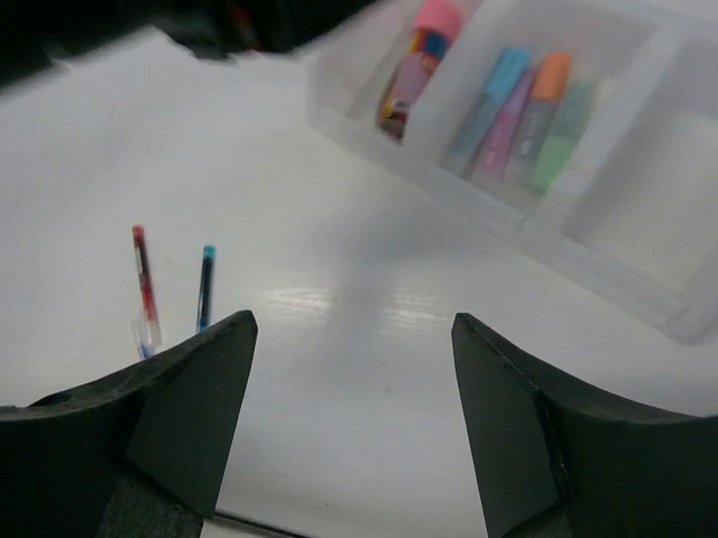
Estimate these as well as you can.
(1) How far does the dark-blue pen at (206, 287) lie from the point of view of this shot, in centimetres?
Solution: 45.9 centimetres
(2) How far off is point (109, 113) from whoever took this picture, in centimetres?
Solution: 54.6 centimetres
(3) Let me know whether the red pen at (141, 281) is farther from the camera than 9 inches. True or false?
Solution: True
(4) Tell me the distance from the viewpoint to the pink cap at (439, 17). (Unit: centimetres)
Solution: 38.4 centimetres
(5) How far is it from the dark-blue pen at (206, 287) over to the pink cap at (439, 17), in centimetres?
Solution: 34.3 centimetres
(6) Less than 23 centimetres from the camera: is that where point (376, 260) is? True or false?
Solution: False
